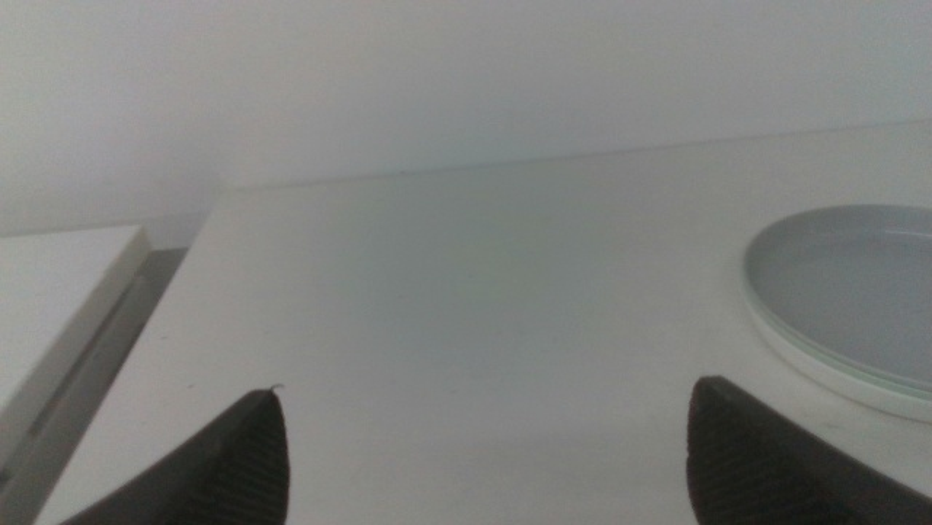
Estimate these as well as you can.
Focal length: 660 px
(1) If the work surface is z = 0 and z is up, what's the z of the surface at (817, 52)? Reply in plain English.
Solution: The surface at (817, 52) is 3 inches above the work surface.
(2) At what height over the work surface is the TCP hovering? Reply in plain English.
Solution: To bring its tips level with the work surface, the hand must descend 6 inches.
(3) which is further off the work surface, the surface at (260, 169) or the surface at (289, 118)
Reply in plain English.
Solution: Of the surface at (260, 169) and the surface at (289, 118), the surface at (289, 118) is higher.
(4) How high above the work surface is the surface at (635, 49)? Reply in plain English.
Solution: The surface at (635, 49) is 4 inches above the work surface.
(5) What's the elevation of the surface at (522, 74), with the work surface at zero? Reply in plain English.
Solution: Relative to the work surface, the height of the surface at (522, 74) is 3 inches.
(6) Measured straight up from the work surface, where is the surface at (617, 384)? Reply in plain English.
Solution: The surface at (617, 384) is 0 inches above the work surface.
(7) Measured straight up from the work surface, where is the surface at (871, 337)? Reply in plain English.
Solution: Relative to the work surface, the height of the surface at (871, 337) is 0 inches.
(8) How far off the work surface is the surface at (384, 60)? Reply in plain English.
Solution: The surface at (384, 60) is 4 inches above the work surface.
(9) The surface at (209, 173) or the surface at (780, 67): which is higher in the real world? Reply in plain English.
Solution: The one that's higher is the surface at (780, 67).
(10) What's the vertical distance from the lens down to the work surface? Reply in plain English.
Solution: The camera is 10 inches above the work surface.
